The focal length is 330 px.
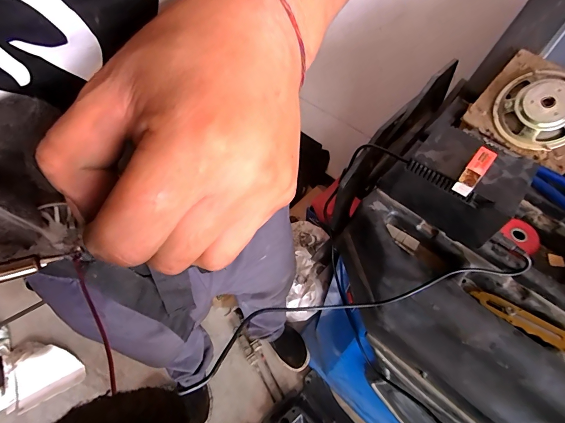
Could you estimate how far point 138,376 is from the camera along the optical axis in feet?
3.689

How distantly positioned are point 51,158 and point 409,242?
1.645ft

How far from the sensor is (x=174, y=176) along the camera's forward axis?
0.330 feet

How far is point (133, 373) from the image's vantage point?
112.6 cm

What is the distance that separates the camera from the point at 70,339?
46.44 inches

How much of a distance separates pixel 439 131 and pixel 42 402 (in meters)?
1.405

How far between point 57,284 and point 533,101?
2.291ft

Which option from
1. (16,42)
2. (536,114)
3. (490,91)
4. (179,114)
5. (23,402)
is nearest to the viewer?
(179,114)

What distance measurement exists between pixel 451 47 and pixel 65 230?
94.3cm

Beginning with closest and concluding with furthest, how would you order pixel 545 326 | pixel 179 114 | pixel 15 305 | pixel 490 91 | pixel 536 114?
pixel 179 114, pixel 545 326, pixel 536 114, pixel 490 91, pixel 15 305

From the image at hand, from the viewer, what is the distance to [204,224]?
122mm

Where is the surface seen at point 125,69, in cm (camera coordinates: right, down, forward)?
(-5.6, -5.1, 11.6)

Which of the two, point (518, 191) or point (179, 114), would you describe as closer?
point (179, 114)

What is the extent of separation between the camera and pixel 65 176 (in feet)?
0.385

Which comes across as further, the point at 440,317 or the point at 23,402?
the point at 23,402

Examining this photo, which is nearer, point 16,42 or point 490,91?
point 16,42

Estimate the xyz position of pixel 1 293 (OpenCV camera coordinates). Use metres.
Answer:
(-1.090, 0.318, 1.257)

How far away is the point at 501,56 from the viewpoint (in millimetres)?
565

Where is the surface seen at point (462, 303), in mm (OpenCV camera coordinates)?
(239, 122, 441)

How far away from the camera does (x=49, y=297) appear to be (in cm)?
41.6

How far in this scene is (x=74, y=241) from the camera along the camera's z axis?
14.9cm

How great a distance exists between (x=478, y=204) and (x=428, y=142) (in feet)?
0.364

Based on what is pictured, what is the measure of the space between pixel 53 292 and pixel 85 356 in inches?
37.06
